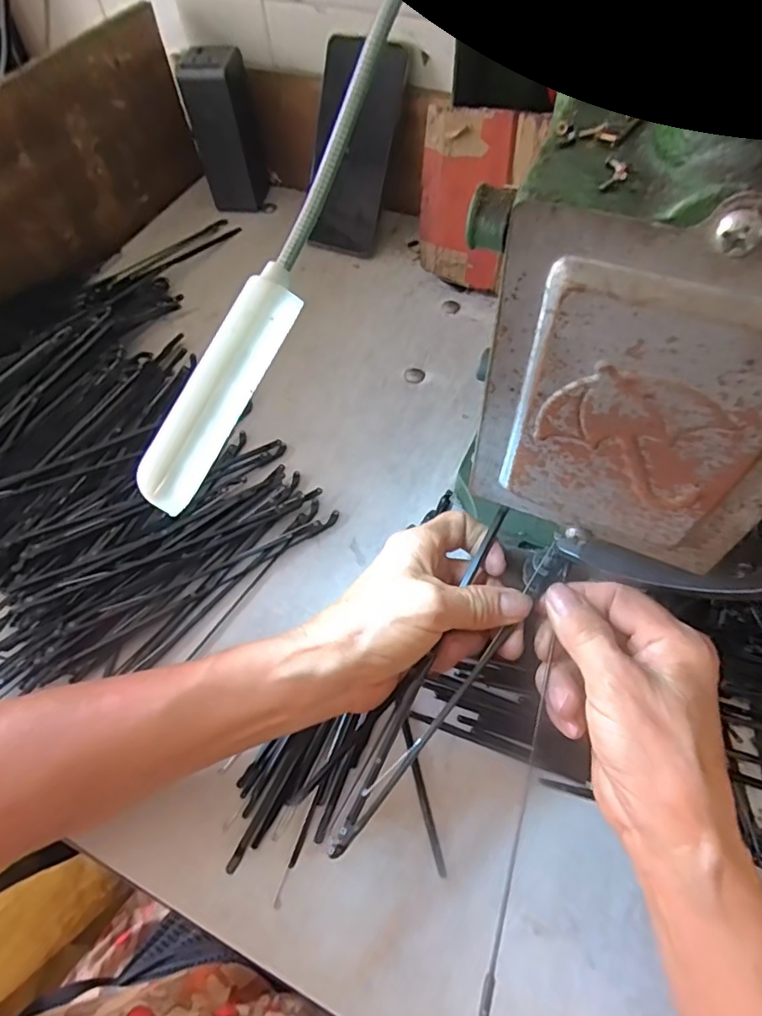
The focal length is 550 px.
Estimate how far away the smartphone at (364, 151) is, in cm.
51.9
